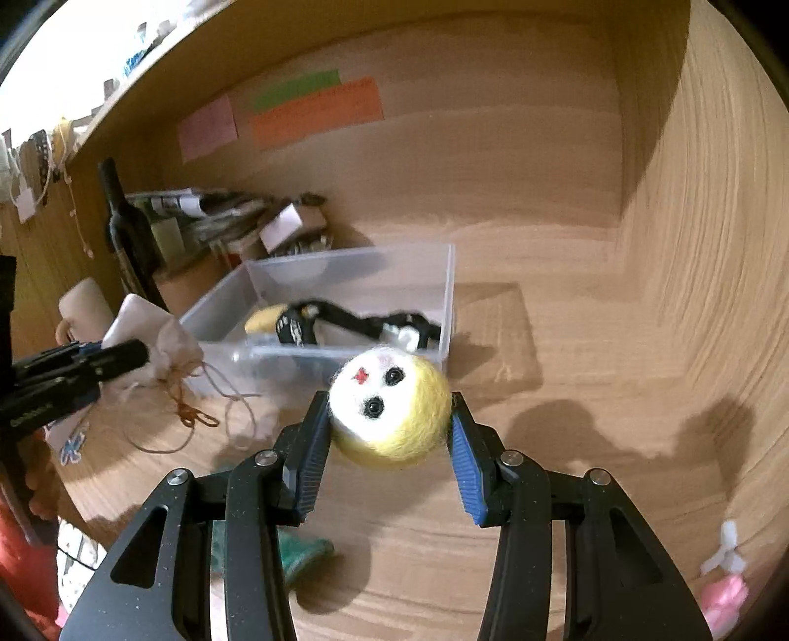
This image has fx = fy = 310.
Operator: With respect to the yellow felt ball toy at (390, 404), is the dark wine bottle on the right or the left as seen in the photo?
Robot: left
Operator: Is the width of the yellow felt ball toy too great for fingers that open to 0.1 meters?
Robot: no
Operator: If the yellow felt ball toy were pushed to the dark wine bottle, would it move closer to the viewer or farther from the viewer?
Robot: farther
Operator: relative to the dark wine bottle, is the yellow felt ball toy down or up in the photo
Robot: down
